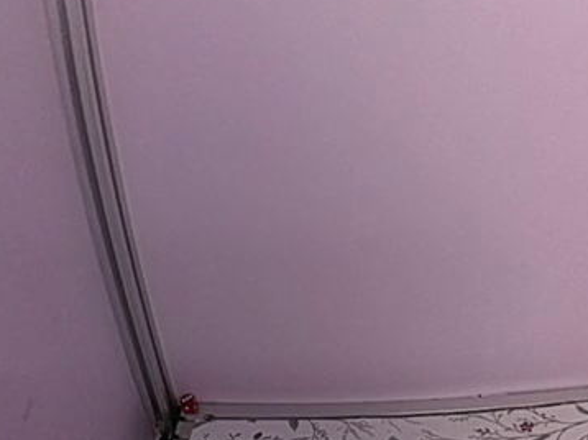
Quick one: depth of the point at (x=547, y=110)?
Looks like 46.2 centimetres.
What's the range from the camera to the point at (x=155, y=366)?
60.2 centimetres, roughly.
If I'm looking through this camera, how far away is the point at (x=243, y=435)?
I'd say 57.0 centimetres.
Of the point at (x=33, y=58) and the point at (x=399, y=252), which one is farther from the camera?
The point at (x=399, y=252), it's more distant.
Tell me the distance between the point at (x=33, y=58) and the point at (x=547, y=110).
I get 44.2 centimetres.
